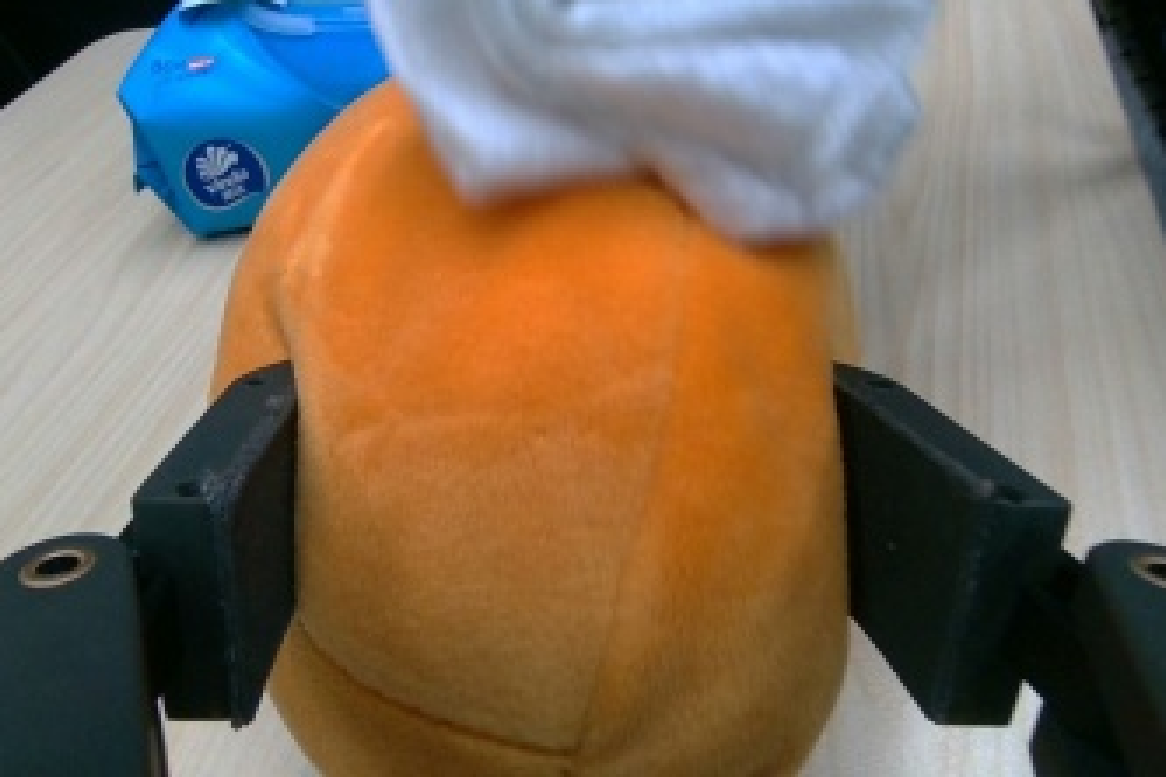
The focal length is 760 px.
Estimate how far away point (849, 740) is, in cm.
14.8
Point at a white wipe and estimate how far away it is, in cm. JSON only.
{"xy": [660, 78], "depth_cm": 7.2}
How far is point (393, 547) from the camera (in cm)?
7.3
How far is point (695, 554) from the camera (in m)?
0.069
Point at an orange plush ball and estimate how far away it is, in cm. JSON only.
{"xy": [554, 463], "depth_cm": 7.0}
